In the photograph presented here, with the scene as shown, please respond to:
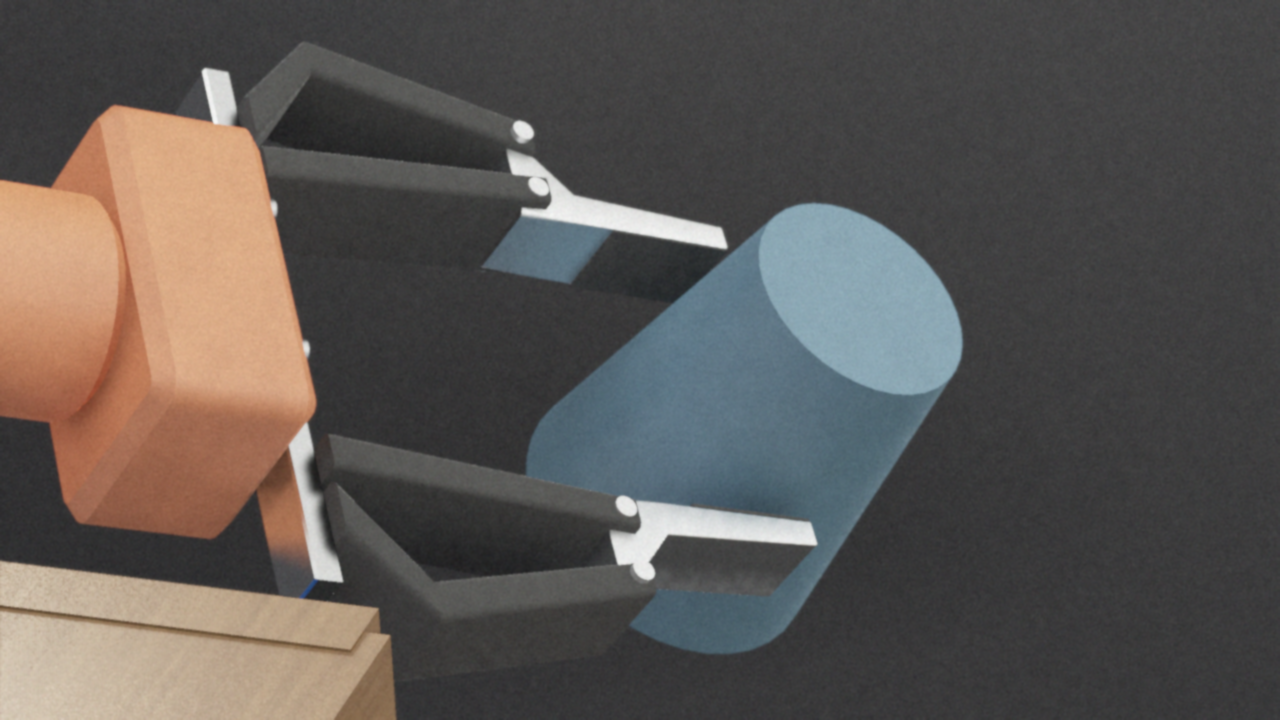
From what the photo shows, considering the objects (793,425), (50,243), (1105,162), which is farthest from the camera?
(1105,162)

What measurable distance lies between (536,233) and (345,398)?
22.7cm

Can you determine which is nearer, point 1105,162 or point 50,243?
point 50,243

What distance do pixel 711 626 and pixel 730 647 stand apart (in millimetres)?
10

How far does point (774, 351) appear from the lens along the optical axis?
0.84 m

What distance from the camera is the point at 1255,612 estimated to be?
1223 mm

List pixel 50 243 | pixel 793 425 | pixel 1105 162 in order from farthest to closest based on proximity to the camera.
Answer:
1. pixel 1105 162
2. pixel 793 425
3. pixel 50 243

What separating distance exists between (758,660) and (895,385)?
33.6cm

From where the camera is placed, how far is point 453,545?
815 millimetres

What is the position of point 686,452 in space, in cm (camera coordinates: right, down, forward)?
(0.9, 1.9, 85.5)

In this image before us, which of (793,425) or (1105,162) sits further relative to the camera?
(1105,162)

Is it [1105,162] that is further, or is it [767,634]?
[1105,162]

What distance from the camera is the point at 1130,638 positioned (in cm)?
121.1

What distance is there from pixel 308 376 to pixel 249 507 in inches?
12.16

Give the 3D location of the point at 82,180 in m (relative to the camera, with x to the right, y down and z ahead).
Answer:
(-0.106, -0.034, 0.804)

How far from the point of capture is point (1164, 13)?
112.6 centimetres

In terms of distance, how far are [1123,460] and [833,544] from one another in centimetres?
32.1

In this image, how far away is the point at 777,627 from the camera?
0.89 meters

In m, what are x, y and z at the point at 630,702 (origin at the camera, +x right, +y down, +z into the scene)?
(-0.003, 0.094, 1.158)

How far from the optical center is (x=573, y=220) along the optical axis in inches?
34.24

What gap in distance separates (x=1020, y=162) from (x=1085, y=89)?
26mm

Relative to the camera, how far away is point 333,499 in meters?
0.79

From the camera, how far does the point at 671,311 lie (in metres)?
0.87
